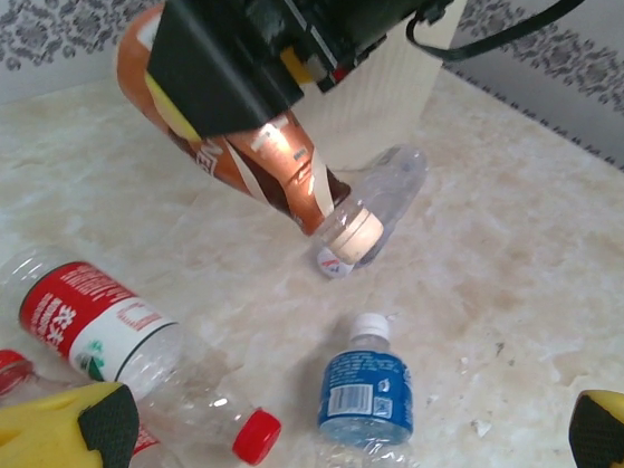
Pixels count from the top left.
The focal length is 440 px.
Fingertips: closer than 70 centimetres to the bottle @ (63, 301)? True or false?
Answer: True
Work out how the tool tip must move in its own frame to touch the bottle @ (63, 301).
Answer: 19.3 centimetres left, then 8.7 centimetres down, then 17.4 centimetres forward
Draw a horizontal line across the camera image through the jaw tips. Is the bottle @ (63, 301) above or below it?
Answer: Above
